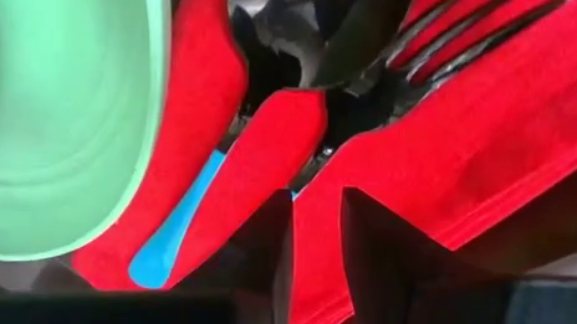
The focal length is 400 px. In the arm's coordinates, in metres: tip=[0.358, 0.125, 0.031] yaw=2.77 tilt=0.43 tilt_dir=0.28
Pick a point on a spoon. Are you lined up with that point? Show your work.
Spoon: pixel (309, 3)
Going straight down, the gripper lands at: (339, 152)
Error right in the image: about -0.012 m
Error up in the image: about 0.047 m
Image right, in the arm's axes = (cos(yaw), sin(yaw)) = (cos(2.77), sin(2.77)) = (-0.932, 0.363)
Image up, in the arm's axes = (-sin(yaw), cos(yaw)) = (-0.363, -0.932)
Move = error right * image right + error up * image up = -0.012 * (-0.932, 0.363) + 0.047 * (-0.363, -0.932) = (-0.006, -0.048) m
Goal = tip + move = (0.358, 0.125) + (-0.006, -0.048) = (0.352, 0.077) m
Distance to move = sqrt((-0.006)^2 + (-0.048)^2) = 0.048 m
Lined up (within 0.02 m)? 0.048 >= 0.02, so no
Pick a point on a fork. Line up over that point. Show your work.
Fork: pixel (404, 94)
Going straight down, the gripper lands at: (339, 152)
Error right in the image: about 0.016 m
Error up in the image: about 0.023 m
Image right, in the arm's axes = (cos(yaw), sin(yaw)) = (cos(2.77), sin(2.77)) = (-0.932, 0.363)
Image up, in the arm's axes = (-sin(yaw), cos(yaw)) = (-0.363, -0.932)
Move = error right * image right + error up * image up = 0.016 * (-0.932, 0.363) + 0.023 * (-0.363, -0.932) = (-0.023, -0.016) m
Goal = tip + move = (0.358, 0.125) + (-0.023, -0.016) = (0.335, 0.109) m
Distance to move = sqrt((-0.023)^2 + (-0.016)^2) = 0.028 m
Lined up already (within 0.02 m)? 0.028 >= 0.02, so no
